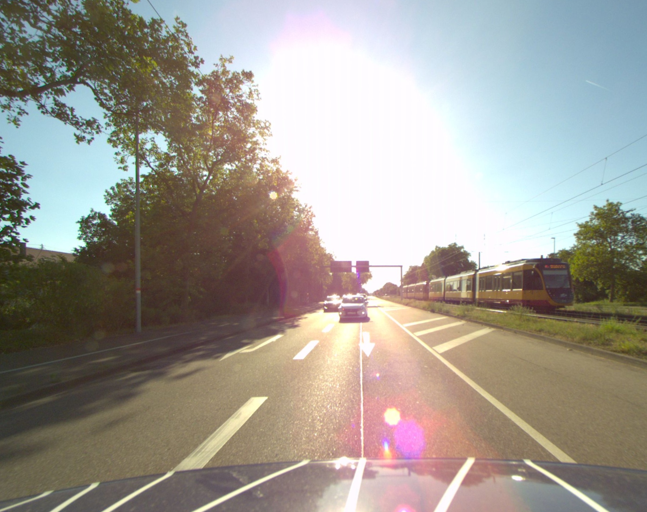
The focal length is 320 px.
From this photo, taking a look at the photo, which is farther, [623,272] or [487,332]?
[623,272]

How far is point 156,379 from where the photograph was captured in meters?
6.95

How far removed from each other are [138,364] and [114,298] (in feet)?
26.6

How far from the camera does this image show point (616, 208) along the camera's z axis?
36382mm

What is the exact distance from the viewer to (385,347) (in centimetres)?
936

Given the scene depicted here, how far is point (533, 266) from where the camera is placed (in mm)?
19561

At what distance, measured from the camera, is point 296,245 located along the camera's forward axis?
112 feet

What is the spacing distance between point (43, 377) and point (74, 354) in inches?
109

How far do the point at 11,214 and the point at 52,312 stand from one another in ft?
10.6

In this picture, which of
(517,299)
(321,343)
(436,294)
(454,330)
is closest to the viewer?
(321,343)

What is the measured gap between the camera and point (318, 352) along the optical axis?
9.09m

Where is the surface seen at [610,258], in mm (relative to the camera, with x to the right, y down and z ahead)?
(35289, 152, 35366)

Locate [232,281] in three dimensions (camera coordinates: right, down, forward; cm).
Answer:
(-786, 240, 2972)

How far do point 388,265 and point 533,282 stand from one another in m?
33.0

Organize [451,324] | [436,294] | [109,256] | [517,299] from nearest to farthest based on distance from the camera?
[451,324] → [517,299] → [109,256] → [436,294]

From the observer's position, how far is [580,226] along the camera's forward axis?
41012 millimetres

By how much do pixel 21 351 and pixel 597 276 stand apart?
54.0m

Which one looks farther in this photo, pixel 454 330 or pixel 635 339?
pixel 454 330

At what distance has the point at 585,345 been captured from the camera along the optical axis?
278 inches

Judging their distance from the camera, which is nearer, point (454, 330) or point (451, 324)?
point (454, 330)

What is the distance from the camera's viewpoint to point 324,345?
410 inches

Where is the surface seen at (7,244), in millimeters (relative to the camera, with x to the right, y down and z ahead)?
(-7964, -202, 9443)

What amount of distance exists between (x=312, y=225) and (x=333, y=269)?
60.2 feet
